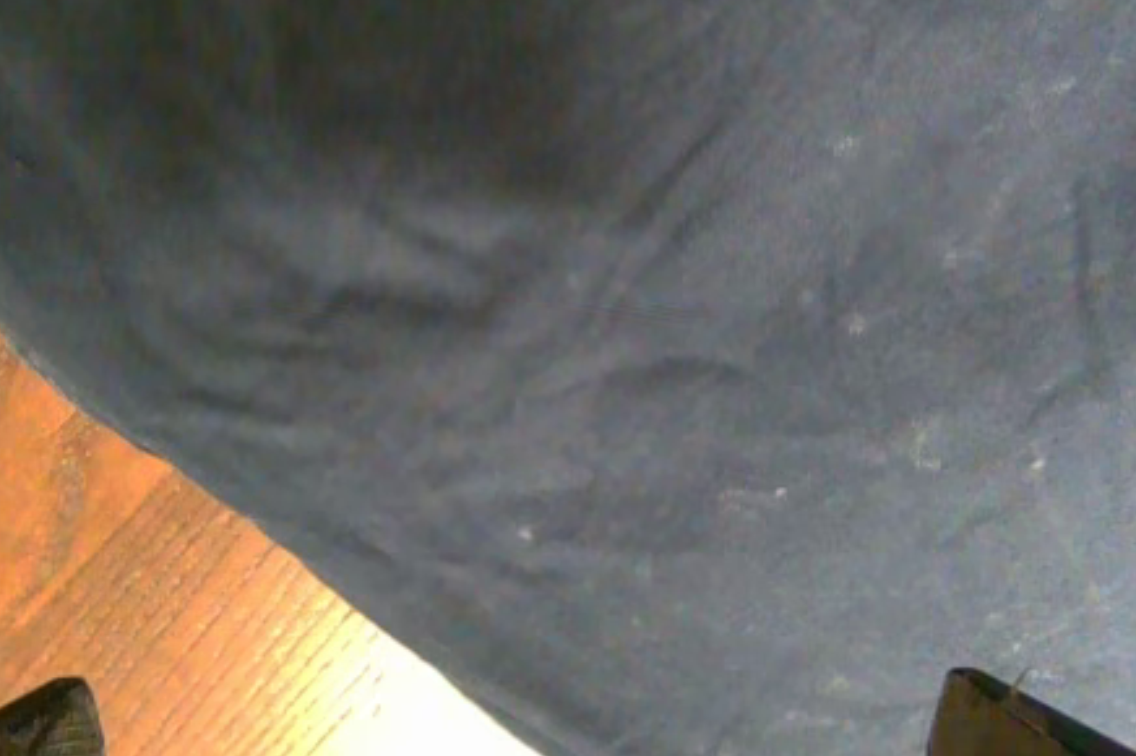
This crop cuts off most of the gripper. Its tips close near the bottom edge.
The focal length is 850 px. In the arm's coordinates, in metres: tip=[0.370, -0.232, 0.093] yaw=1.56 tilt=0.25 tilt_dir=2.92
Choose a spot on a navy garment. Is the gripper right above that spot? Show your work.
Navy garment: pixel (733, 319)
Spot straight below the gripper: (487, 511)
Gap right in the picture ≈ 0.053 m
Gap up in the picture ≈ 0.043 m
Picture right, in the arm's axes = (cos(yaw), sin(yaw)) = (cos(1.56), sin(1.56)) = (0.011, 1.000)
Picture up, in the arm's axes = (-sin(yaw), cos(yaw)) = (-1.000, 0.011)
Move = gap right × picture right + gap up × picture up = 0.053 × (0.011, 1.000) + 0.043 × (-1.000, 0.011) = (-0.042, 0.053) m
Target = tip + move = (0.370, -0.232) + (-0.042, 0.053) = (0.328, -0.179) m
Distance to move = √((-0.042)² + 0.053²) = 0.068 m
Lined up (within 0.02 m)? 0.068 ≥ 0.02, so no
